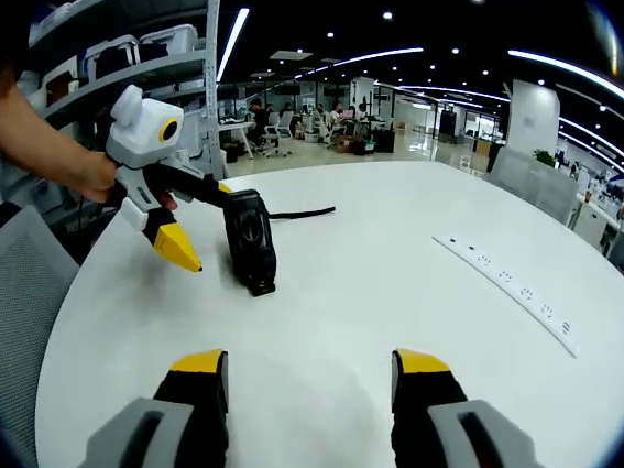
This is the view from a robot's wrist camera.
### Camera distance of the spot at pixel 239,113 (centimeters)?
Around 516.0 cm

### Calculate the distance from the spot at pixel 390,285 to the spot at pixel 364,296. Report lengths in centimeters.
Around 3.5 cm

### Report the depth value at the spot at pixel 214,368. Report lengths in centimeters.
Around 8.0 cm

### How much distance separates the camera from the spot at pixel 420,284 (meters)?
Around 0.241 m

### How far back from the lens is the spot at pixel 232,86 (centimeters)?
Around 497.2 cm

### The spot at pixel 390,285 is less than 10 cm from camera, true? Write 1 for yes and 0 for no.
0

